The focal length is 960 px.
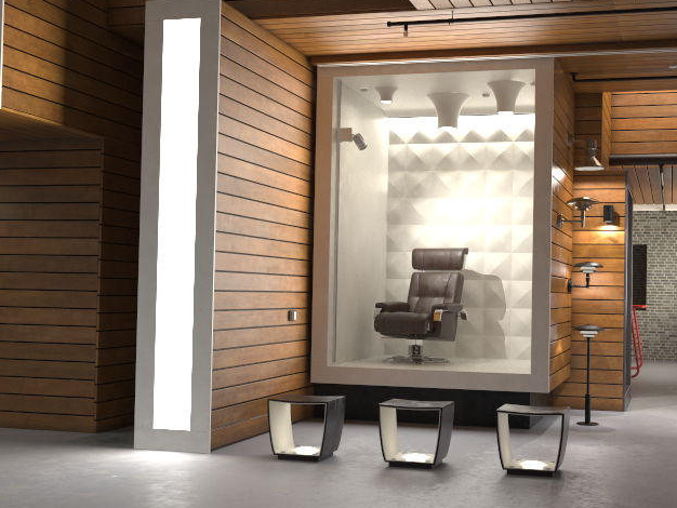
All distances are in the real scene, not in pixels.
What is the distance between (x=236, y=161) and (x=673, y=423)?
4.40 meters

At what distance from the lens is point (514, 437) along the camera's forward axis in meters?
7.27

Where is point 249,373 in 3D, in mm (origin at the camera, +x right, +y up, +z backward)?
(-647, -875, -7081)

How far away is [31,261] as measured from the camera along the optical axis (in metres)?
7.60

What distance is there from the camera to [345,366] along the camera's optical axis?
317 inches

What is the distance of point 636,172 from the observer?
10685 millimetres

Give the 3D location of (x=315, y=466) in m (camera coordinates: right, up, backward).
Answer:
(-0.14, -1.33, -6.02)

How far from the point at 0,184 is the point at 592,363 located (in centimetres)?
545

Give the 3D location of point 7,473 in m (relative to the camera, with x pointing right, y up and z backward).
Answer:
(-1.92, -1.28, -5.76)

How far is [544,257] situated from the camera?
24.7ft

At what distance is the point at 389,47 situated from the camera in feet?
25.2

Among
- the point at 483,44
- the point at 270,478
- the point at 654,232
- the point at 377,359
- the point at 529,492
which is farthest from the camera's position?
the point at 654,232

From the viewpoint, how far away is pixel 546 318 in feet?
24.6

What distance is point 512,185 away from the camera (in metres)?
9.32

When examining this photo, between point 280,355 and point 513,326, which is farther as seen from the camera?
point 513,326

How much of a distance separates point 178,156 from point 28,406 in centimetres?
241

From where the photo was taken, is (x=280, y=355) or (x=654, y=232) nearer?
(x=280, y=355)

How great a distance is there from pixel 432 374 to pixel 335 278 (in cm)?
120

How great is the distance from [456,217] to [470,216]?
15 cm

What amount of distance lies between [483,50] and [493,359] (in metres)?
3.10

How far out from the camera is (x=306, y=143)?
812 centimetres

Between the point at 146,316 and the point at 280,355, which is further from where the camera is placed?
the point at 280,355

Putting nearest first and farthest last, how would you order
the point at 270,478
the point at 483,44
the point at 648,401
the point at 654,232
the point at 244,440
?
the point at 270,478
the point at 244,440
the point at 483,44
the point at 648,401
the point at 654,232
